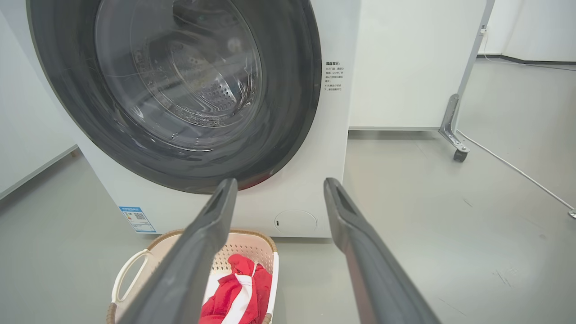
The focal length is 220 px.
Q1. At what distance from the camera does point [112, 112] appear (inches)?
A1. I'd estimate 16.9 in.

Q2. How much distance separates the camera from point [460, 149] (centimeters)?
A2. Estimated at 90.4 cm.

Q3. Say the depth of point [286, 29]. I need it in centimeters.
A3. The depth is 32.4 cm.

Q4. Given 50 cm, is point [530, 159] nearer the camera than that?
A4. no

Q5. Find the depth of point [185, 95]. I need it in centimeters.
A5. Around 44.3 cm.

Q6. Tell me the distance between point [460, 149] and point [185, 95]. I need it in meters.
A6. About 1.028 m apart.

